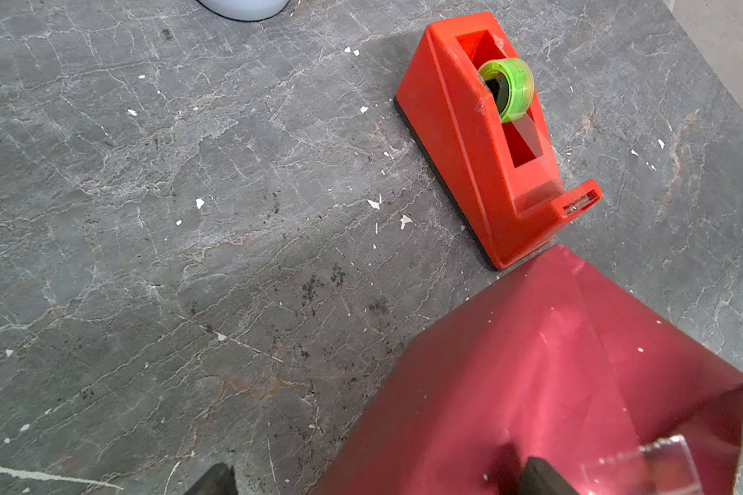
Of the green roll seen at (509, 88) and the red tape dispenser seen at (473, 151), the smaller one in real life is the green roll.
The way the red tape dispenser seen at (473, 151) must go, vertically in the frame, to land at the paper seen at (536, 374) is down.
Seen from the camera, the offset of the red tape dispenser seen at (473, 151) from the green roll seen at (509, 88) is 0.019 m left, 0.033 m down and 0.014 m forward.
the paper seen at (536, 374) is the destination; in depth from the camera, the green roll seen at (509, 88) goes closer
To reach the horizontal middle of the picture, the paper seen at (536, 374) must slide left.
